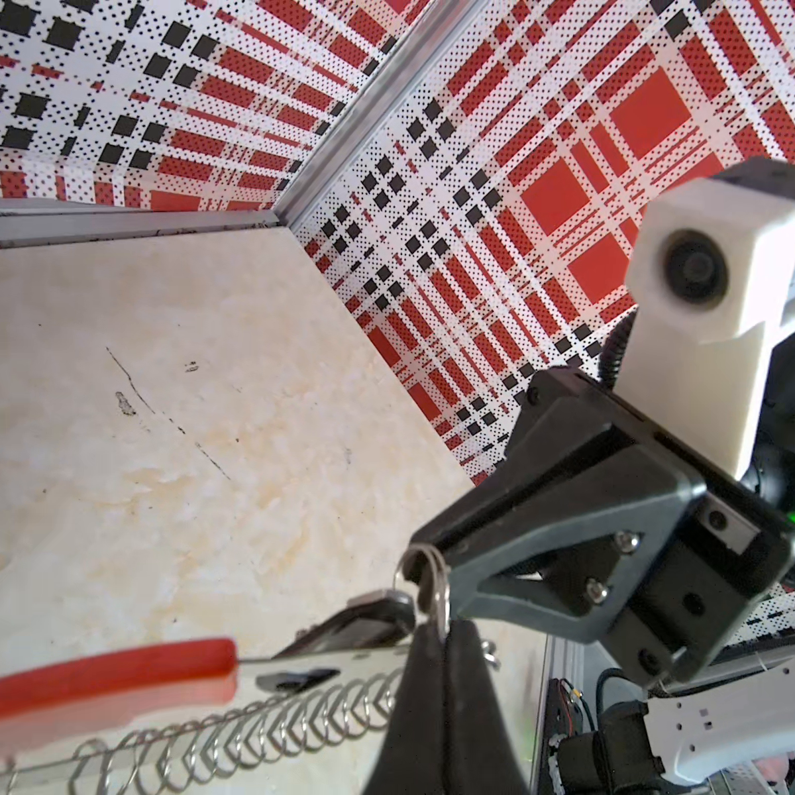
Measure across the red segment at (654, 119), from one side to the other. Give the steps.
Real size ≈ 6.7 cm
Opposite edges: (632, 93), (668, 135)
Apparent size = √((668 − 632)² + (135 − 93)²) = 55 px
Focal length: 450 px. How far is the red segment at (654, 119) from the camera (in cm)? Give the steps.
Depth = focal length × real size / apparent size = 450 × 6.7 / 55 = 54.8 cm
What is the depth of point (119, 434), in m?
0.35
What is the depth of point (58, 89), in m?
0.36
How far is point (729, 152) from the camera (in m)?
0.55
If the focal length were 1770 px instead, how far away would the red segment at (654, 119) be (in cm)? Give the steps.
Depth = focal length × real size / apparent size = 1770 × 6.7 / 55 = 215.6 cm
